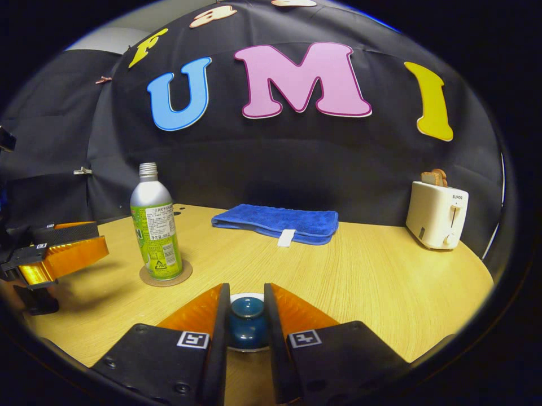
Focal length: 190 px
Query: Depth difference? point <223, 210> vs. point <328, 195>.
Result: about 13.1 cm
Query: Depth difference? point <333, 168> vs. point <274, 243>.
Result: about 9.6 cm
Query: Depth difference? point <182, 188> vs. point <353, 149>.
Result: about 23.6 cm
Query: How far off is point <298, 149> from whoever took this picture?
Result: about 50.2 cm
